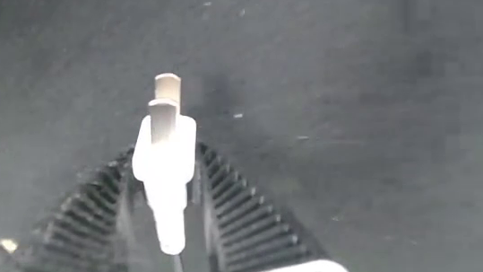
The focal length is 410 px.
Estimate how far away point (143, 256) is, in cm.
15.5
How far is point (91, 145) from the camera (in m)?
0.136
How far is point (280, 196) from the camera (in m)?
0.148
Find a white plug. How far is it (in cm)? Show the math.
Location: (164, 153)
Endpoints: (132, 160), (194, 166)
Size in pixels = √((194 − 132)² + (166 − 160)²) = 62 px
Real size ≈ 1.7 cm
Depth = focal length × real size ÷ size in pixels = 410 × 1.7 ÷ 62 = 11.2 cm
